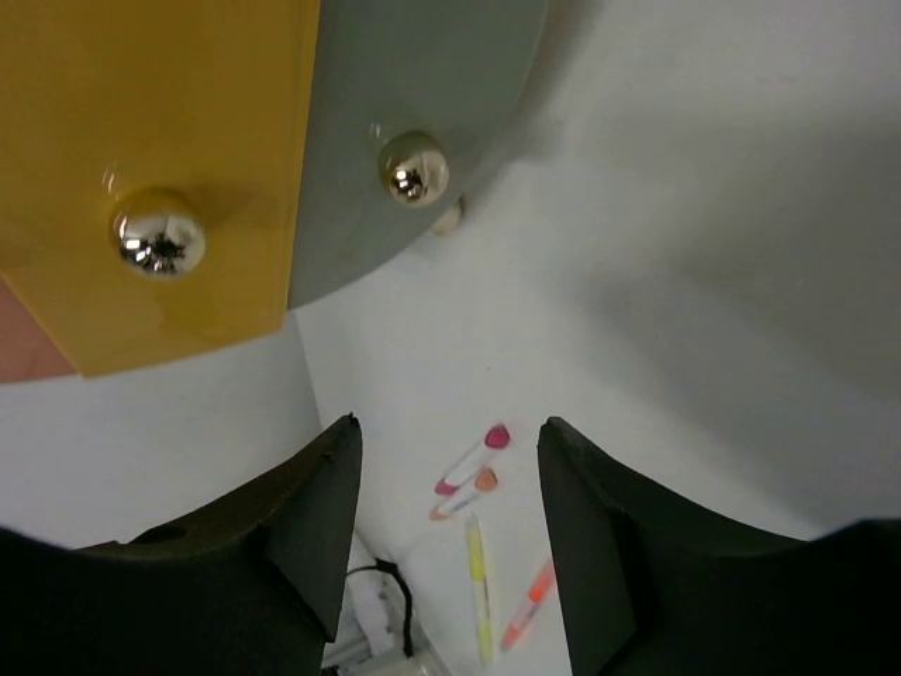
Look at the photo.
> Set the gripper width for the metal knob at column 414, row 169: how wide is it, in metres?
0.020 m
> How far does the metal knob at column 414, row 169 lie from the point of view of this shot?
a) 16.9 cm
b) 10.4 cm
a
